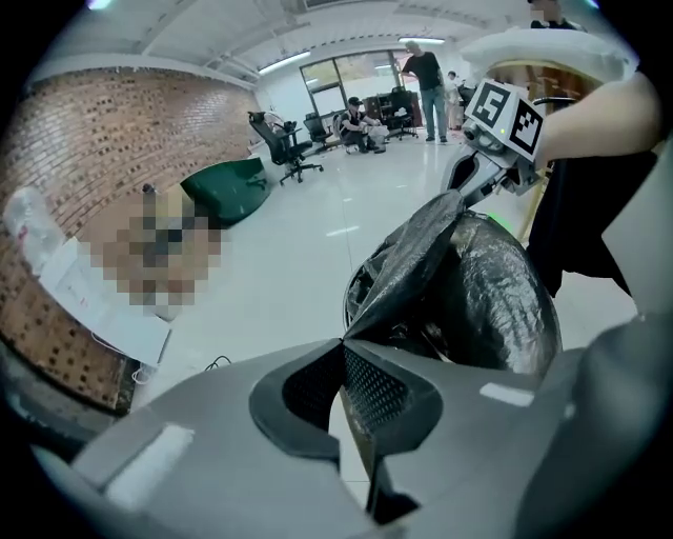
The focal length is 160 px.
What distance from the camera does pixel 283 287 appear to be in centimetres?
71.2

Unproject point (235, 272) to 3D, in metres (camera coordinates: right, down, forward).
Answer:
(-0.678, 0.047, 0.940)

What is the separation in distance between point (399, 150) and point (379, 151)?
31.7 cm

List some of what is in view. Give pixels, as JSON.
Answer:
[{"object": "bag", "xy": [463, 283]}]

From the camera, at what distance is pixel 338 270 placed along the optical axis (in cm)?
69.4

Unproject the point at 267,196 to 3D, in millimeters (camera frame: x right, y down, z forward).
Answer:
(-969, -947, 1985)

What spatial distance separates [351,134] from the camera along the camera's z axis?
2.38m

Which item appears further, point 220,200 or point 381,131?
point 381,131

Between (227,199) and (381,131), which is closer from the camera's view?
(227,199)

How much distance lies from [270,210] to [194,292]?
1.06m

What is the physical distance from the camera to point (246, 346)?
1.782 ft

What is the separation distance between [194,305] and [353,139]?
3264mm

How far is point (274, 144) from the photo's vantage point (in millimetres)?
1767

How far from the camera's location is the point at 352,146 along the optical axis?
2.82m

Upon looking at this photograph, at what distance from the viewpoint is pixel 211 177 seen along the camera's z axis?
1.13 metres

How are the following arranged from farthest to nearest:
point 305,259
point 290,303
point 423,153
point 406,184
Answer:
point 423,153
point 406,184
point 305,259
point 290,303

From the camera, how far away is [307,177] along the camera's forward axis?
213.0 cm

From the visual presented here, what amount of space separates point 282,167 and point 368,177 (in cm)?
162.6
